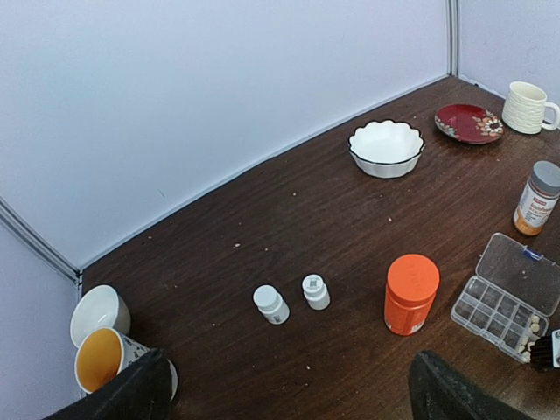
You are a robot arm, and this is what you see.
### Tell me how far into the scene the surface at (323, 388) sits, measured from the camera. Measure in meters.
About 0.307 meters from the camera.

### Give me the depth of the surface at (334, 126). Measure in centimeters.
About 65.1 centimeters from the camera.

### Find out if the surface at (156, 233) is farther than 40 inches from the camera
nope

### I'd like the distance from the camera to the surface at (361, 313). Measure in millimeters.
The surface at (361, 313) sits about 358 millimeters away.

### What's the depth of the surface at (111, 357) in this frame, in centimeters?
Around 30.6 centimeters.

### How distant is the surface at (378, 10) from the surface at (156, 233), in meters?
0.701 meters

